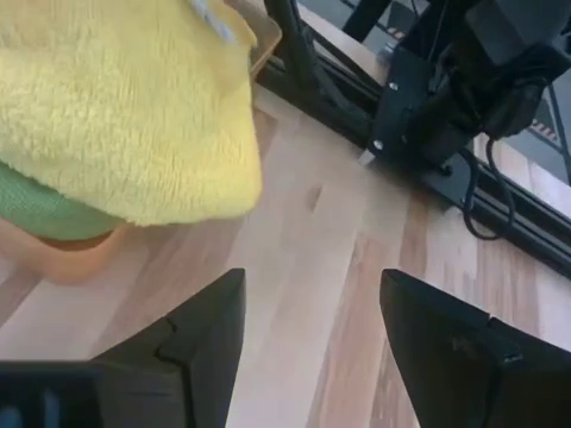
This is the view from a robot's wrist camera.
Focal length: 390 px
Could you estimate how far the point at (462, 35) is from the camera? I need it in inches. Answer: About 12.2 inches.
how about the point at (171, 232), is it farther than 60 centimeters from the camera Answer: No.
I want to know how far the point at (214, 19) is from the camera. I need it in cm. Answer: About 19.9 centimeters.
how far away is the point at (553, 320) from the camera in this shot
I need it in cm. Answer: About 39.1 centimeters.
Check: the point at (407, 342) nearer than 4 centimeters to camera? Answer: No.
